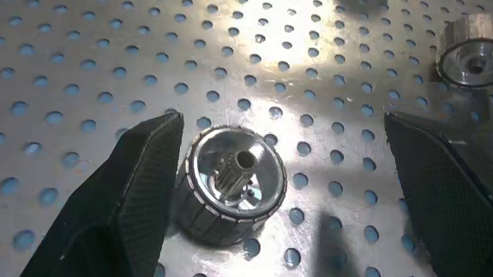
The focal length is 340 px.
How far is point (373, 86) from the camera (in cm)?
17.1
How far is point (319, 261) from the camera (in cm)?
11.7
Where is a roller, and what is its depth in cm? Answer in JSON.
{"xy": [229, 184], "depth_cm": 10.5}
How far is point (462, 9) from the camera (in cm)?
22.9
